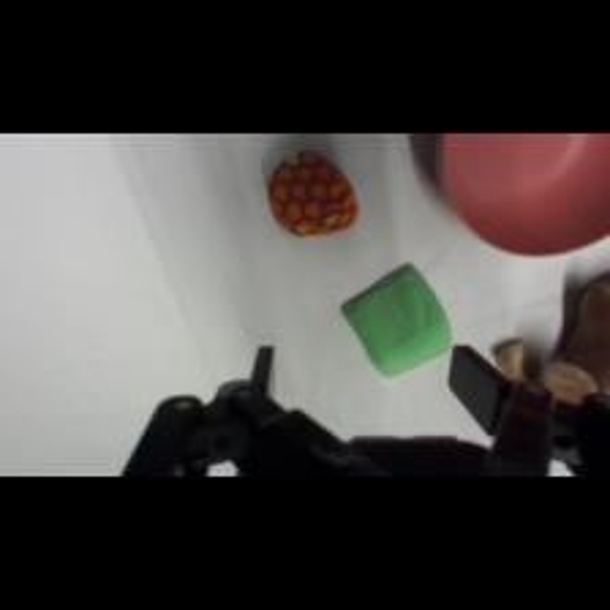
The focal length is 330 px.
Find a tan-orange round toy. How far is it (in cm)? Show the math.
Position in the image: (309, 194)
Opposite edges: (270, 202), (350, 186)
Size in the image = √((350 − 270)² + (202 − 186)²) = 82 px
True size ≈ 6.1 cm
Distance = focal length × true size / size in the image = 330 × 6.1 / 82 = 24.5 cm
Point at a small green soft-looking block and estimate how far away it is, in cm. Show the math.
Position in the image: (401, 322)
Opposite edges: (377, 285), (424, 361)
Size in the image = √((424 − 377)² + (361 − 285)²) = 89 px
True size ≈ 8.6 cm
Distance = focal length × true size / size in the image = 330 × 8.6 / 89 = 31.9 cm
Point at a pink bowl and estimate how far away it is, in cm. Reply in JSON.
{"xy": [521, 194], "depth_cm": 28.5}
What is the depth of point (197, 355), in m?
0.355
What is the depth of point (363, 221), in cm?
30.0
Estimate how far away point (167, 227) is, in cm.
29.8
